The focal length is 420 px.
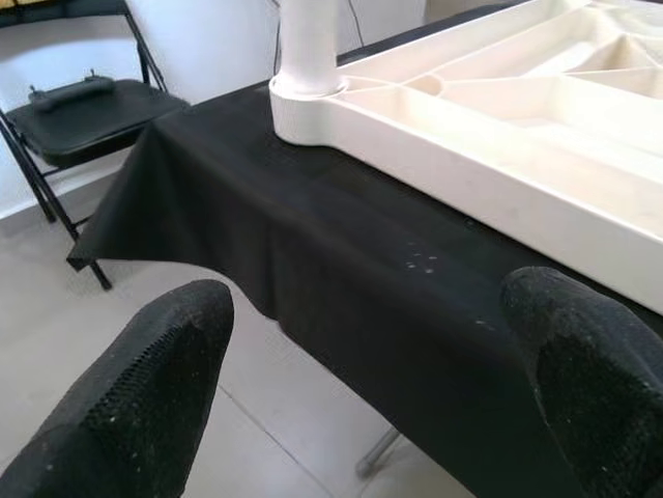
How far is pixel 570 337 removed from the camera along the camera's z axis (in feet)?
0.237

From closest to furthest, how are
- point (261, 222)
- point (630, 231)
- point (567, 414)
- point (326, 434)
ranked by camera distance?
point (567, 414) → point (630, 231) → point (261, 222) → point (326, 434)

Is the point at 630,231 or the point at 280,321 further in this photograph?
the point at 280,321

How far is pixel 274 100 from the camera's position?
0.280 metres

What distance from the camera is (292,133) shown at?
285mm

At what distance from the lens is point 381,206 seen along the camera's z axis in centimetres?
24.6

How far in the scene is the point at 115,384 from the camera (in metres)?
0.062

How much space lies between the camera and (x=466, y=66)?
34.5 centimetres

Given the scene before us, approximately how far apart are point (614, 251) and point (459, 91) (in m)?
0.174

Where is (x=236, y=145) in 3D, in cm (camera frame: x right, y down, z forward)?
(-6.9, -7.2, 30.1)

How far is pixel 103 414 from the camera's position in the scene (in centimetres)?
5.9

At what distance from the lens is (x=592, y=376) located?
0.067m

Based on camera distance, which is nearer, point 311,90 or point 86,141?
point 311,90

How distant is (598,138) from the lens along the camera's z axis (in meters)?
0.319

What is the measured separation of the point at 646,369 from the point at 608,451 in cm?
1.5

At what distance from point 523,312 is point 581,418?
0.023 m

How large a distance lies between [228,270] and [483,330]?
0.203 metres

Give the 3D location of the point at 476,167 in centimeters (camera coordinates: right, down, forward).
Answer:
(7.4, -4.1, 22.0)

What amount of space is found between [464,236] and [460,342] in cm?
6.8

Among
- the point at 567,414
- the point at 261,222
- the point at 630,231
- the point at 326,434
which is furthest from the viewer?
the point at 326,434

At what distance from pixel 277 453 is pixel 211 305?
869 millimetres

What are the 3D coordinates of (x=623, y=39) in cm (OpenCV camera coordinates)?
(28.3, -20.2, 41.4)

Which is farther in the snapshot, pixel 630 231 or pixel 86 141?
pixel 86 141
